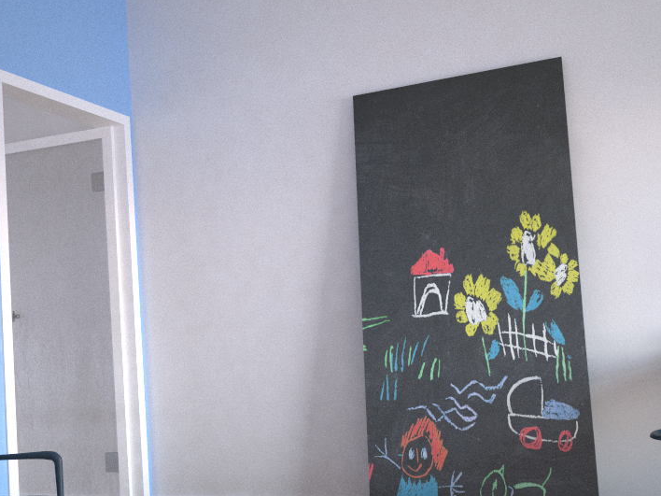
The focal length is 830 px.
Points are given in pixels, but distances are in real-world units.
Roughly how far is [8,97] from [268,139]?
126 cm

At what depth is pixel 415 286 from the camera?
3752 millimetres

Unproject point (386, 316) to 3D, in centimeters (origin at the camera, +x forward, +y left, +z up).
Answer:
(378, -26, -31)

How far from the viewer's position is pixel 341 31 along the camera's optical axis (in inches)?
162

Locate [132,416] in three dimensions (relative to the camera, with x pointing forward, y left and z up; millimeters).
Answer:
(4278, 1046, -886)

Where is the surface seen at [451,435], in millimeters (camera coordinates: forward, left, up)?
(3584, -519, -809)

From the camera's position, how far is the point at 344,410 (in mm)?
3962

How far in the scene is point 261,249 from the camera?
4.18 metres

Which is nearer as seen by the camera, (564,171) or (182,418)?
(564,171)

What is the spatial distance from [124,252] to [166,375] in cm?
69

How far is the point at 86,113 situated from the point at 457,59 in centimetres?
185

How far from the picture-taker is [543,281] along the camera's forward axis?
356 cm

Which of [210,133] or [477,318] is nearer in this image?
[477,318]

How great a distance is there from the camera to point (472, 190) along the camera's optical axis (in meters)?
3.73

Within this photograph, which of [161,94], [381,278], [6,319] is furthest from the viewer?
[161,94]

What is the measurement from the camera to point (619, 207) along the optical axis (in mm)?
3595

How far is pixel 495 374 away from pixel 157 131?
86.5 inches

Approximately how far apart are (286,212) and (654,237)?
168 centimetres

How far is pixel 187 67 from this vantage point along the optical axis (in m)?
4.41

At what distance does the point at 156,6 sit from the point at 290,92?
3.21ft

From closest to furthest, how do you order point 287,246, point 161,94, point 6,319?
point 6,319, point 287,246, point 161,94

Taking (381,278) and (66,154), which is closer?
(381,278)

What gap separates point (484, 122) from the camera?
12.4 ft
